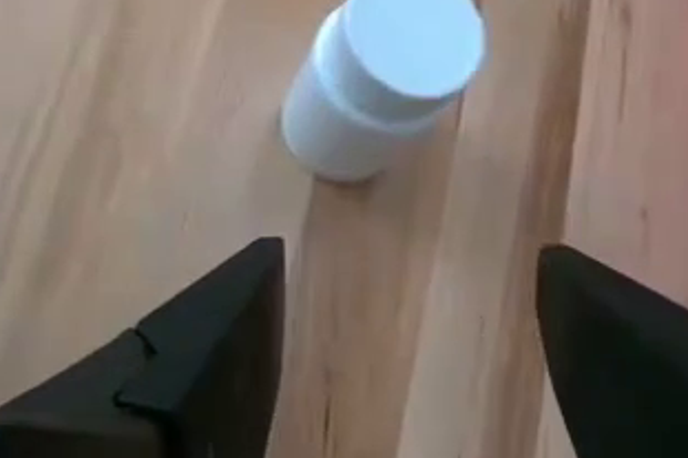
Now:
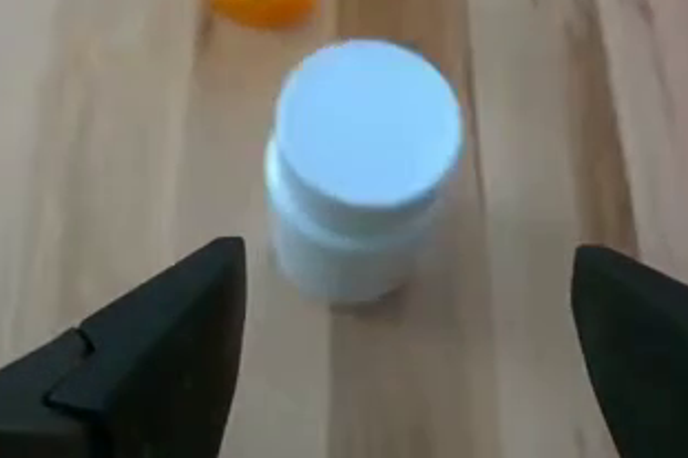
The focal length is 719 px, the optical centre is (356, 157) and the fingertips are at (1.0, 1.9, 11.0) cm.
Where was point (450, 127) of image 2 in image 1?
[475, 54]
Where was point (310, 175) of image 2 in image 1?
[363, 57]
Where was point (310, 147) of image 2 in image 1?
[368, 36]
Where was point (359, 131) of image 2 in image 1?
[407, 35]
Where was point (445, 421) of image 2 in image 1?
[383, 290]
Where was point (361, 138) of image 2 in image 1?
[408, 41]
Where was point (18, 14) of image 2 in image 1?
out of view
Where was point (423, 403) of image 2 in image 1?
[370, 272]
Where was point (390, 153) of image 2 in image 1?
[428, 57]
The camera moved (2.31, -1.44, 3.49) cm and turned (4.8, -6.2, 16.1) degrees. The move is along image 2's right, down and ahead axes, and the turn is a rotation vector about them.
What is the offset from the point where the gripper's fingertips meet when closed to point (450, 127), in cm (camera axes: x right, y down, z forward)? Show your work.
In image 1: (475, 54)
Lens distortion: small
With the camera's turn undone = (475, 54) rotated by (-4.8, 6.2, -16.1) degrees = (528, 72)
Parallax in x = 528 - 450 = 78 px
Pixels from centre = 528 - 356 = 172 px
Depth = (focal length * move right - pixels from centre * move ahead) / parallax = (719 * 2.31 - 172 * 3.49) / 78 = (1660.89 - 600.28) / 78 = 1060.61 / 78 = 13.6 cm
Right of the camera = (x - centre x) * depth / focal length = (450 - 356) * 13.6 / 719 = 1.8 cm
Down from the camera = (y - centre y) * depth / focal length = (127 - 157) * 13.6 / 719 = -0.6 cm
Offset = (right, down, depth) - fingertips = (1.8, -0.6, 13.6) - (1.0, 1.9, 11.0) = (0.8, -2.5, 2.6) cm
Is that point where the fingertips would close? no
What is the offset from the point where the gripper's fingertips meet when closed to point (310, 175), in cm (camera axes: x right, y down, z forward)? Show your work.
In image 1: (363, 57)
Lens distortion: small
With the camera's turn undone = (363, 57) rotated by (-4.8, 6.2, -16.1) degrees = (420, 108)
Parallax in x = 420 - 310 = 110 px
Pixels from centre = 420 - 356 = 64 px
Depth = (focal length * move right - pixels from centre * move ahead) / parallax = (719 * 2.31 - 64 * 3.49) / 110 = (1660.89 - 223.36) / 110 = 1437.53 / 110 = 13.1 cm
Right of the camera = (x - centre x) * depth / focal length = (310 - 356) * 13.1 / 719 = -0.8 cm
Down from the camera = (y - centre y) * depth / focal length = (175 - 157) * 13.1 / 719 = 0.3 cm
Offset = (right, down, depth) - fingertips = (-0.8, 0.3, 13.1) - (1.0, 1.9, 11.0) = (-1.8, -1.6, 2.1) cm
Is that point where the fingertips would close? no
